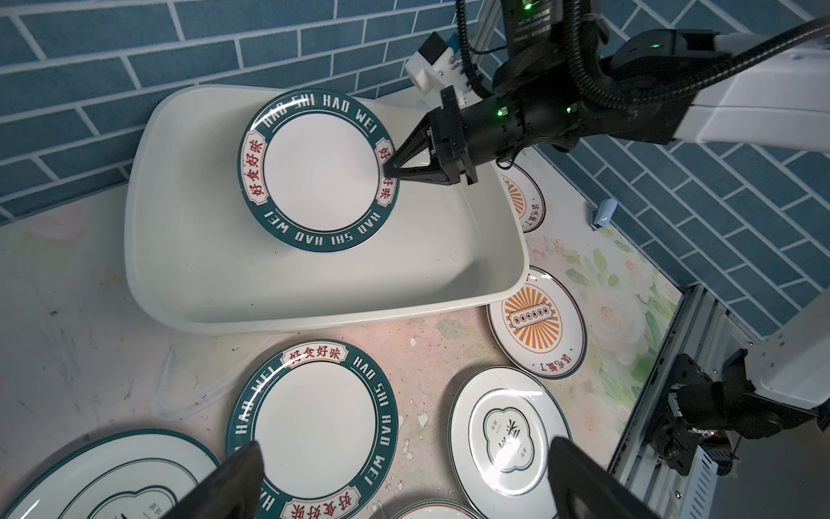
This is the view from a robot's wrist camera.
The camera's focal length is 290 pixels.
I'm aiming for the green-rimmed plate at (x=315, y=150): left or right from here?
left

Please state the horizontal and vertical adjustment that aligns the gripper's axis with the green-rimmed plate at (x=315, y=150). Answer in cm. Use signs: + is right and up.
-9.6, 6.6

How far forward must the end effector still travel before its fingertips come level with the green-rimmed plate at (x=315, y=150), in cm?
30.0

